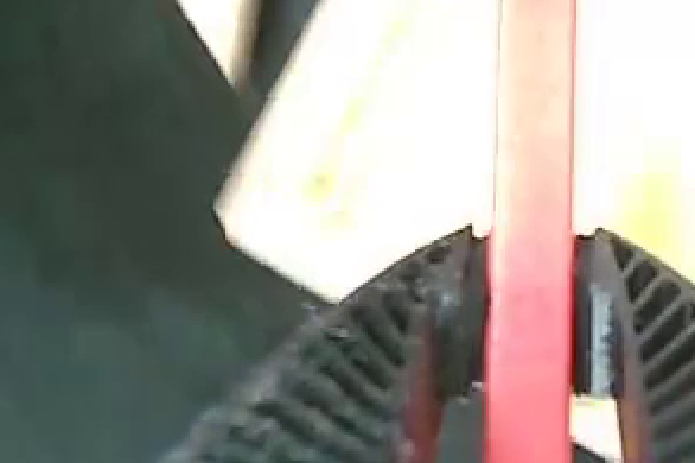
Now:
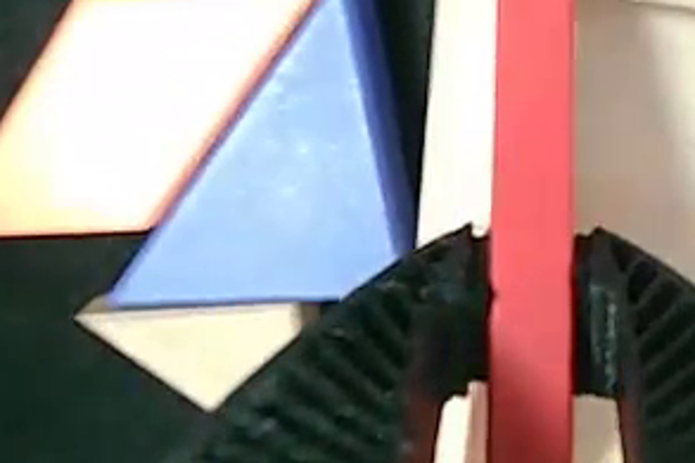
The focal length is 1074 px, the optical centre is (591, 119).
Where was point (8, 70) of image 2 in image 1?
out of view
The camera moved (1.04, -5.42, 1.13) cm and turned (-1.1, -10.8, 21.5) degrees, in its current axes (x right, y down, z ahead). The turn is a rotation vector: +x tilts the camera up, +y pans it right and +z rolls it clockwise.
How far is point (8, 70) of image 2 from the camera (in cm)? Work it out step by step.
Match in image 1: out of view, so can't triangulate
Depth by eye ≈ 15.9 cm
